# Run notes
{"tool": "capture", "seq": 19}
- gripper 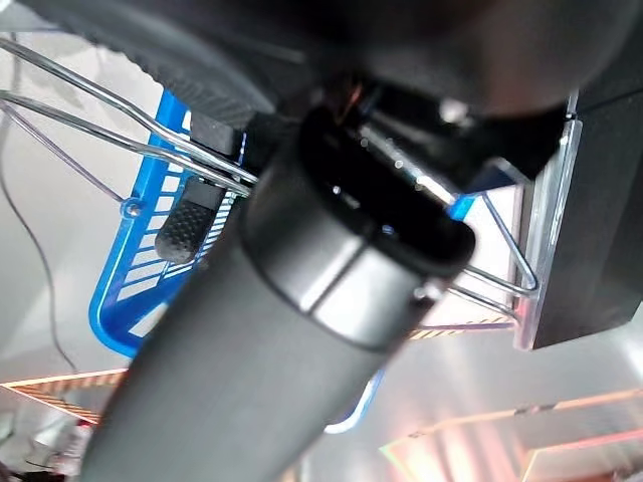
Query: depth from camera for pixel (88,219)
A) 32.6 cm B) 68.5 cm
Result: B) 68.5 cm
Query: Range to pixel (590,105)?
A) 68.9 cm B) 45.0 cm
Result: B) 45.0 cm
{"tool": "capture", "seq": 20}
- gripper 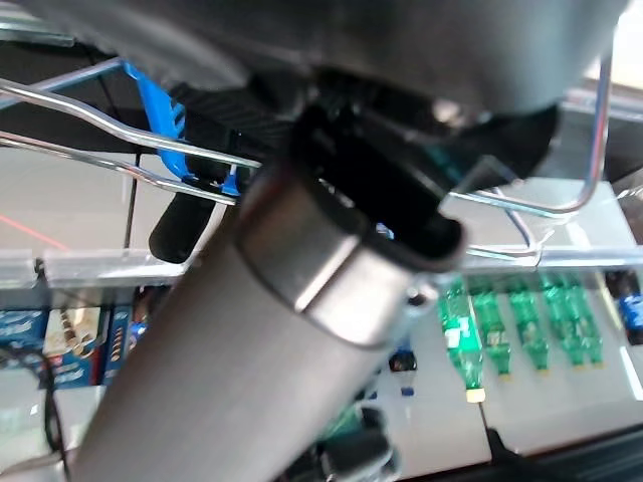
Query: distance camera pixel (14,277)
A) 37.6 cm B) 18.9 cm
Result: A) 37.6 cm
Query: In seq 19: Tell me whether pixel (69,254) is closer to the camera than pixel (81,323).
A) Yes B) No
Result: A) Yes
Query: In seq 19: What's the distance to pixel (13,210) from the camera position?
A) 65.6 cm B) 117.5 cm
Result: A) 65.6 cm
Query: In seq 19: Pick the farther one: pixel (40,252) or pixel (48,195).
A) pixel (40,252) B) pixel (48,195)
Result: A) pixel (40,252)
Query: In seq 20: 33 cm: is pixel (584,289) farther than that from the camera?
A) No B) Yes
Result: B) Yes
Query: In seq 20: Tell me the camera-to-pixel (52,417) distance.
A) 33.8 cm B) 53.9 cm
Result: B) 53.9 cm
